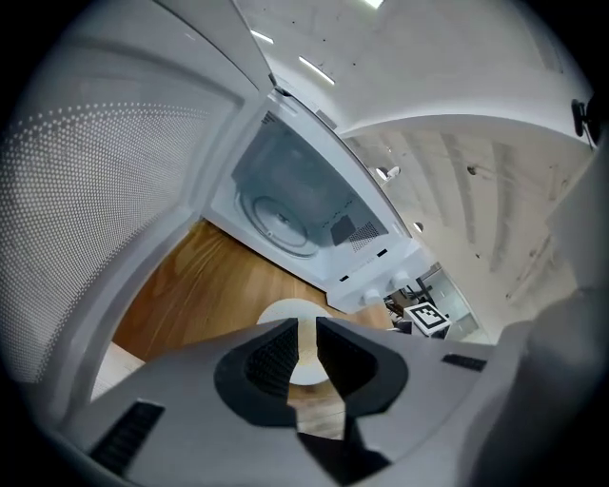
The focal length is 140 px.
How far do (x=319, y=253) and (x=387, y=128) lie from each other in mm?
2652

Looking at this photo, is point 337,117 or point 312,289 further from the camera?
point 337,117

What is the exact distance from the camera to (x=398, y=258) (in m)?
0.26

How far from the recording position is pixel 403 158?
13.002ft

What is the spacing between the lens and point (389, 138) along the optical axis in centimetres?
376.4

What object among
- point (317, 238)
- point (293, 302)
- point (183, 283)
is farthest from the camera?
point (317, 238)

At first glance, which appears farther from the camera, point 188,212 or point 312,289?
point 312,289

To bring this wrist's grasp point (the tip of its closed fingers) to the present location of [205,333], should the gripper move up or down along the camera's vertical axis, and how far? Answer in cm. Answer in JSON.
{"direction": "down", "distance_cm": 5.9}

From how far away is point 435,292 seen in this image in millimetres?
4787

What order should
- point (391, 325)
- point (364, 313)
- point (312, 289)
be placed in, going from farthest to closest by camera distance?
1. point (391, 325)
2. point (364, 313)
3. point (312, 289)

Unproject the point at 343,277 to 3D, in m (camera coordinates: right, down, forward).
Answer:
(0.088, 0.071, 0.324)

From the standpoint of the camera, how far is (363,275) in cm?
29.9

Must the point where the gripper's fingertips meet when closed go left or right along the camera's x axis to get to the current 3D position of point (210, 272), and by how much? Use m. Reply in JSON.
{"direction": "left", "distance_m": 0.159}

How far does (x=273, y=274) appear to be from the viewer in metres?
0.30

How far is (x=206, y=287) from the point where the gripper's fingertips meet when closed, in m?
0.17

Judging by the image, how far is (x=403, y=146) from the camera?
352.6cm

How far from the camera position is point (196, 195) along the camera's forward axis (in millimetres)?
163

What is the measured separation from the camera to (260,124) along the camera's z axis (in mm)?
157

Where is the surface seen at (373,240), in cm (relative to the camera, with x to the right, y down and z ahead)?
(13.7, -1.3, 27.6)

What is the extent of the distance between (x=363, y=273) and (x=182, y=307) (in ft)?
1.07

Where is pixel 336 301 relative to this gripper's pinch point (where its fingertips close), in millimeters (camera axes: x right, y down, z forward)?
(65, 78, 220)

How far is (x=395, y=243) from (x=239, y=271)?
11.96 inches

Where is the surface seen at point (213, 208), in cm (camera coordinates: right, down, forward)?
(-16.1, -6.6, 22.1)

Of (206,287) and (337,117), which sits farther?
(337,117)

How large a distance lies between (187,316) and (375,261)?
0.34 metres

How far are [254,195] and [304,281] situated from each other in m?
0.25

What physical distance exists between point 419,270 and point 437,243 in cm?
683.8
